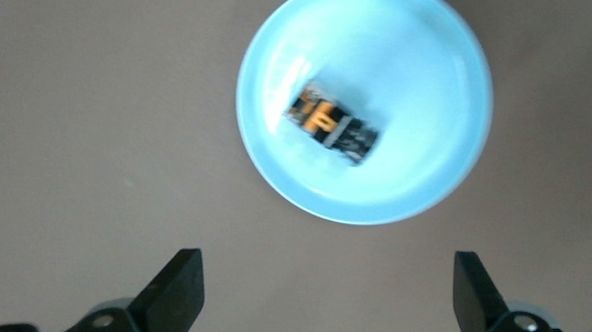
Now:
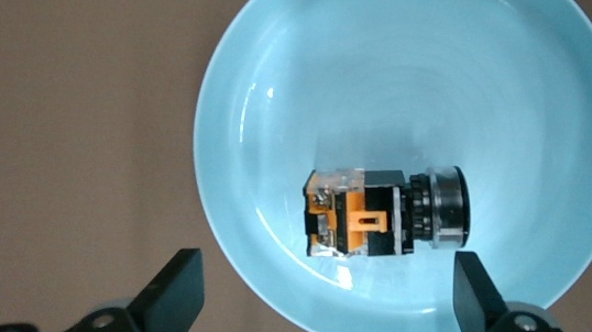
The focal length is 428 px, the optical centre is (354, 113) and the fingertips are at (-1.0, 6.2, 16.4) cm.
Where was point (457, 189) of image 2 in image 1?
[371, 139]
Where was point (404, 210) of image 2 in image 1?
[343, 129]
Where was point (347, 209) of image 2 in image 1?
[318, 109]
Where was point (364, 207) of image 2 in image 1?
[328, 114]
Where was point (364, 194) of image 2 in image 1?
[332, 108]
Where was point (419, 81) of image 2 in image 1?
[393, 78]
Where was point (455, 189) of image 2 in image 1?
[370, 138]
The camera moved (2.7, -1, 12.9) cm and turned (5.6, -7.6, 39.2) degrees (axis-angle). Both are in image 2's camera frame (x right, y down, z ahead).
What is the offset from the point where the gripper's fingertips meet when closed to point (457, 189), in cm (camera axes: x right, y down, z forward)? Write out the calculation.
In image 1: (371, 139)
Lens distortion: small
Without the rotation = (371, 139) rotated by (-5.6, 7.6, -39.2) degrees = (452, 143)
Disparity in y = 143 - 189 = -46 px
Pixels from centre = 143 - 113 = 30 px
Depth = (focal length * move down - pixels from centre * move ahead) / disparity = (428 * (-1) - 30 * 12.9) / (-46) = (-428 - 387) / (-46) = -815 / (-46) = 17.7 cm
Right of the camera = (x - centre x) * depth / focal length = (457 - 354) * 17.7 / 428 = 4.3 cm
Down from the camera = (y - centre y) * depth / focal length = (189 - 113) * 17.7 / 428 = 3.1 cm
From the fingertips = (right, down, depth) - fingertips = (4.3, 3.1, 17.7) - (-1.0, 6.2, 16.4) = (5.3, -3.1, 1.3) cm
Would the fingertips close on that exact spot? no
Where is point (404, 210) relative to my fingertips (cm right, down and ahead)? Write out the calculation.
In image 1: (343, 129)
Lens distortion: small
Without the rotation = (343, 129) rotated by (-5.6, 7.6, -39.2) degrees = (423, 153)
Disparity in y = 153 - 210 = -57 px
Pixels from centre = 153 - 113 = 40 px
Depth = (focal length * move down - pixels from centre * move ahead) / disparity = (428 * (-1) - 40 * 12.9) / (-57) = (-428 - 516) / (-57) = -944 / (-57) = 16.6 cm
Right of the camera = (x - centre x) * depth / focal length = (404 - 354) * 16.6 / 428 = 1.9 cm
Down from the camera = (y - centre y) * depth / focal length = (210 - 113) * 16.6 / 428 = 3.8 cm
From the fingertips = (right, down, depth) - fingertips = (1.9, 3.8, 16.6) - (-1.0, 6.2, 16.4) = (2.9, -2.4, 0.2) cm
Would the fingertips close on that exact spot? no
